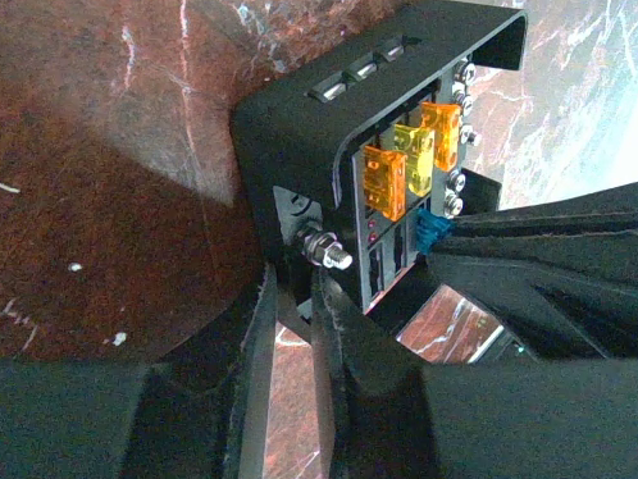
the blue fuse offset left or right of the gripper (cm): right by 4.9
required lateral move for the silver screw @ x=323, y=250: right
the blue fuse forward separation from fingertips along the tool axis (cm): 1.2
